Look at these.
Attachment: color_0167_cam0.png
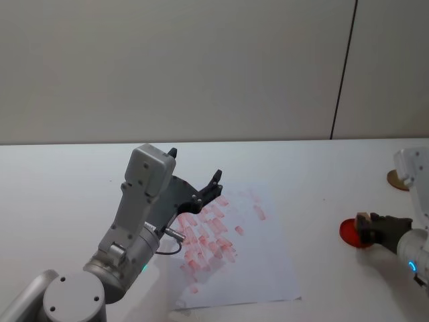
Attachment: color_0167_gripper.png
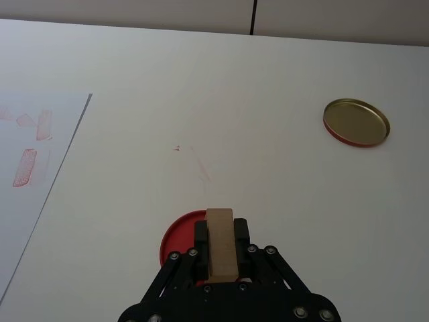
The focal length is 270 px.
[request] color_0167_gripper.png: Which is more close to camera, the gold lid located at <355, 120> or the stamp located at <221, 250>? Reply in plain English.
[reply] Of the gold lid located at <355, 120> and the stamp located at <221, 250>, nearest the camera position is the stamp.
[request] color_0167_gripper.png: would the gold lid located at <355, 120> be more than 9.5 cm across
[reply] No
